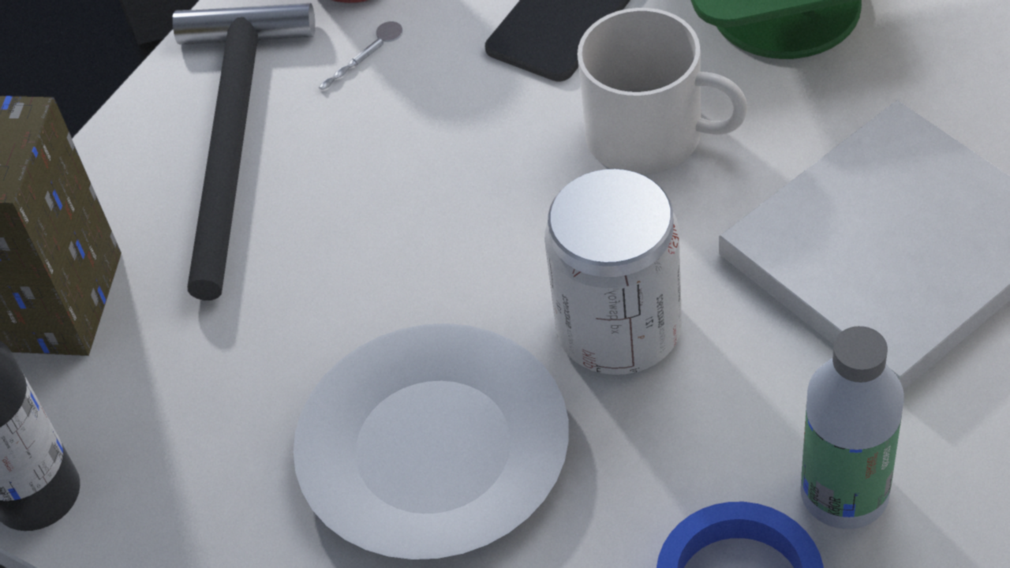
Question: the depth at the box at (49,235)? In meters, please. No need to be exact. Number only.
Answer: 1.2

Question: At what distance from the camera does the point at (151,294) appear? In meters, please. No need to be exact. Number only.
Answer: 1.3

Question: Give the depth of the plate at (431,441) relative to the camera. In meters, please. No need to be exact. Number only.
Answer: 1.2

